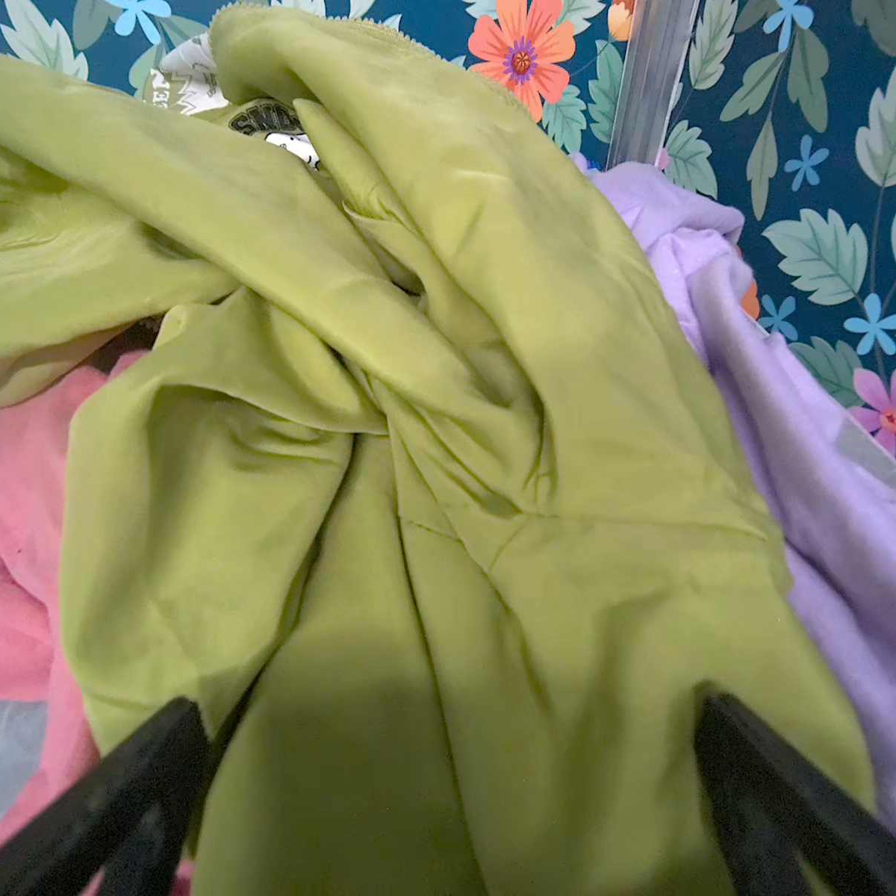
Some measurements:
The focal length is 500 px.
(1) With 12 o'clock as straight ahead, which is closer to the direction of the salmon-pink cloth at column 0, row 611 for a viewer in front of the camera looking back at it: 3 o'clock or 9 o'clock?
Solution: 3 o'clock.
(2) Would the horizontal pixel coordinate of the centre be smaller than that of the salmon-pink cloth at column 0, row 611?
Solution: No.
